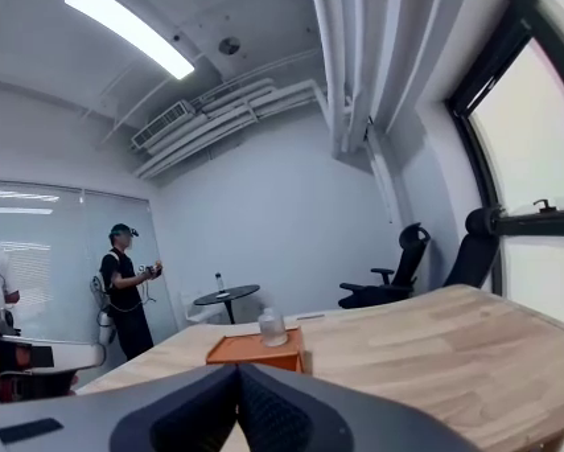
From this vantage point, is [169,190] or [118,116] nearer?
[118,116]

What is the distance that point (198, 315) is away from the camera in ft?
7.73

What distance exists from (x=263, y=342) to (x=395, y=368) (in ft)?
1.07

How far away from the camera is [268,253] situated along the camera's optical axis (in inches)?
98.36

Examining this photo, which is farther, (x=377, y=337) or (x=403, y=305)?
(x=403, y=305)

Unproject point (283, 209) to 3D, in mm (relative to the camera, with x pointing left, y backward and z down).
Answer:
(-19, -2515, -205)

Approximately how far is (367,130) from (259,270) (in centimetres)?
196.3

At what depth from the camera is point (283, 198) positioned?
2.53m

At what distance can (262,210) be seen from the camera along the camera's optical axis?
2564 millimetres

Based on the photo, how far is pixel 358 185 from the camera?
2.37 meters

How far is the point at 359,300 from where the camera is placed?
1.57m

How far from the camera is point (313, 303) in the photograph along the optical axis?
2.35 meters

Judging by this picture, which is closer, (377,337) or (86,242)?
(377,337)

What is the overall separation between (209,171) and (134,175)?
3.809ft

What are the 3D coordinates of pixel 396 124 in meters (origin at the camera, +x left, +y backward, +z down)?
(-1.039, -1.698, -0.913)

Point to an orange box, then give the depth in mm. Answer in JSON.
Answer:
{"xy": [254, 348], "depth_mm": 457}

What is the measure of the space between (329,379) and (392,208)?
5.839 ft

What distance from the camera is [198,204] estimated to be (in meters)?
2.74
